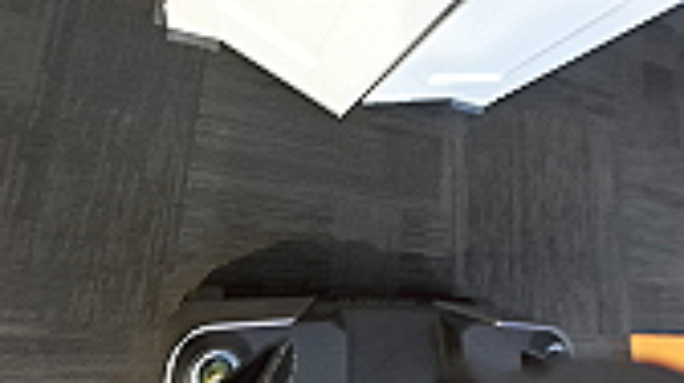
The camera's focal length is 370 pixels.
Q: Find which of the dark floor at (x=103, y=205) and pixel (x=405, y=152) lies farther from the camera.
A: Pixel (x=405, y=152)
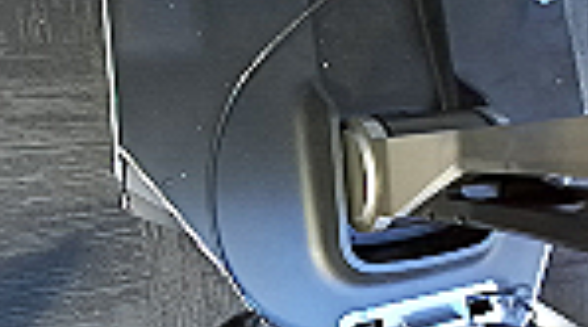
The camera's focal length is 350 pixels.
Q: Find which of pixel (x=128, y=128) and pixel (x=440, y=297) lies farther from the camera.
A: Pixel (x=440, y=297)
